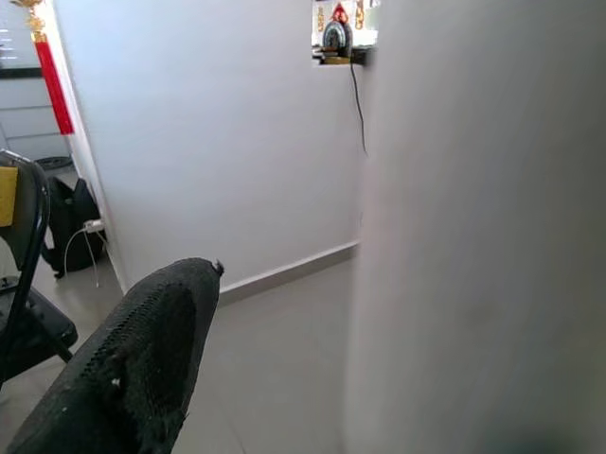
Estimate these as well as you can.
How far back from the lens is the spot at x=155, y=344 (cm)? Roughly is fine. 7 cm
Any idea how far the spot at x=157, y=433 is from the spot at x=179, y=263 (cm)? Roughly is fine. 4 cm
Can you tell how far the spot at x=152, y=390 is from the camera (cm)? Roughly is fine. 7 cm
Of the spot at x=141, y=333 and the spot at x=179, y=263, which one is farther from the camera? The spot at x=179, y=263
Find the depth of the spot at x=157, y=433. [cm] Roughly is fine. 7 cm
What is the distance between the spot at x=152, y=390 and the spot at x=67, y=50, measured point to point (cm)? Roughly is fine. 109 cm
